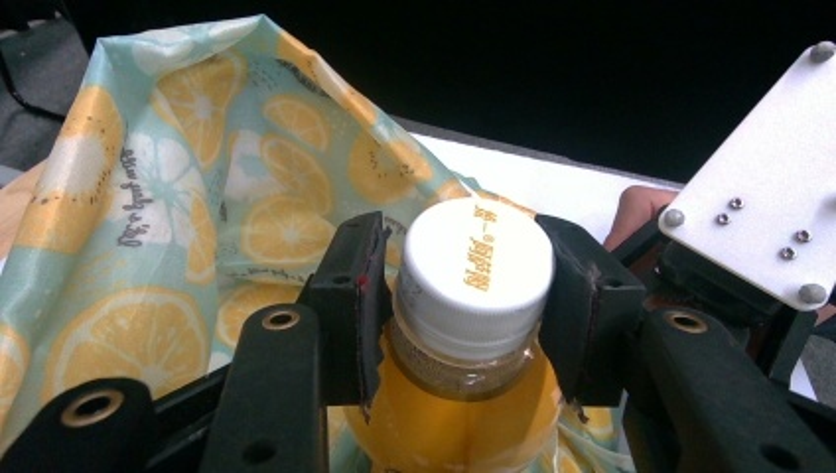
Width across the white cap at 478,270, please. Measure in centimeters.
2.9 cm.

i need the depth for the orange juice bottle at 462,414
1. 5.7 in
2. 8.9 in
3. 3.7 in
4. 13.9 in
3. 3.7 in

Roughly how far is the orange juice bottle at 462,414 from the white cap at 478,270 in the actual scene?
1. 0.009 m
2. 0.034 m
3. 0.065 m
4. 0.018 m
2. 0.034 m

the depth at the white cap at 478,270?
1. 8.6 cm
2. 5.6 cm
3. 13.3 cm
1. 8.6 cm

